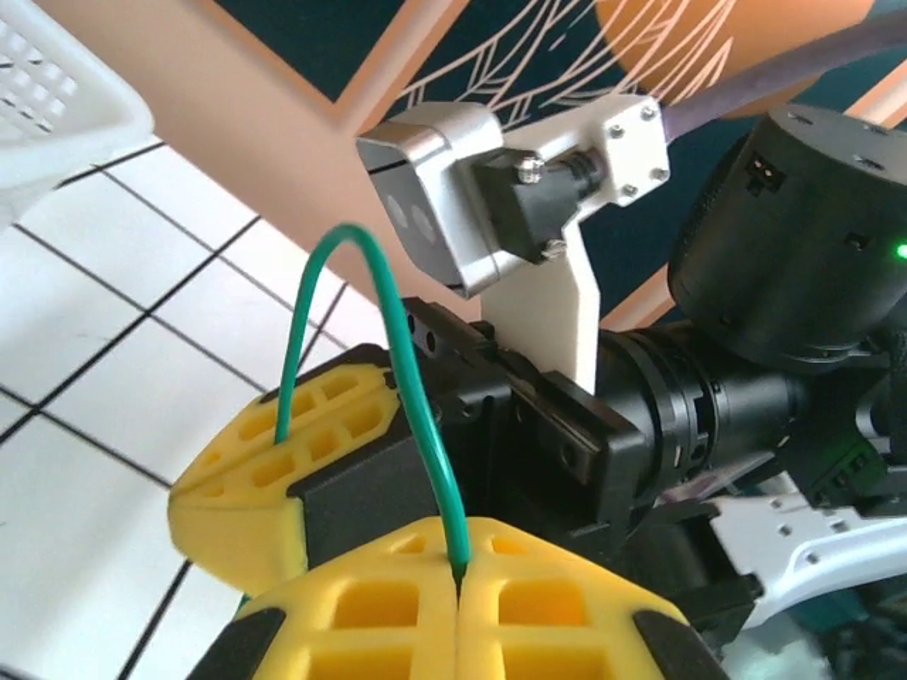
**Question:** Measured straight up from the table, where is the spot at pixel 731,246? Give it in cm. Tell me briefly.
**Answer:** It's 26.9 cm up.

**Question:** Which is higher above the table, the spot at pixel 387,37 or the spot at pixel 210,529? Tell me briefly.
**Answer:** The spot at pixel 387,37 is higher.

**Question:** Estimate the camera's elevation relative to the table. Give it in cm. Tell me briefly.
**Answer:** It's 27.0 cm up.

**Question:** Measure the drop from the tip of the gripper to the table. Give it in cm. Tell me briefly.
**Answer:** The tips are 20.8 cm up.

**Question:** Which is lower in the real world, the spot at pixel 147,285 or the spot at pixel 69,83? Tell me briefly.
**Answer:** The spot at pixel 147,285 is lower.

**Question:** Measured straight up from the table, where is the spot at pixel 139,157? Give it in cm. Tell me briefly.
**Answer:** It's 0.0 cm up.

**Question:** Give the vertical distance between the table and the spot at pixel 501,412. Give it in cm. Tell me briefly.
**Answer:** Its height is 20.5 cm.

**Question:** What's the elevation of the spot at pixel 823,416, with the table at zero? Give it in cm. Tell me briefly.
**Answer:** It's 25.3 cm up.

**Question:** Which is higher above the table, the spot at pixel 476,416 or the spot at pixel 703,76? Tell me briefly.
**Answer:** The spot at pixel 703,76 is higher.

